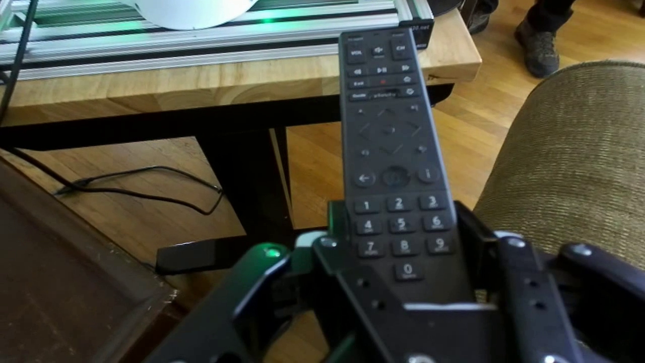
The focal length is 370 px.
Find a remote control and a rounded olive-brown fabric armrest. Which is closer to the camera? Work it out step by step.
Remote control: pixel (404, 238), depth ≈ 15.0 cm
Rounded olive-brown fabric armrest: pixel (563, 194), depth ≈ 35.1 cm
Compare the depths: 15.0 < 35.1
Answer: remote control
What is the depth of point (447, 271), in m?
0.141
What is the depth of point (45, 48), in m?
0.391
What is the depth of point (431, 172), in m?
0.164
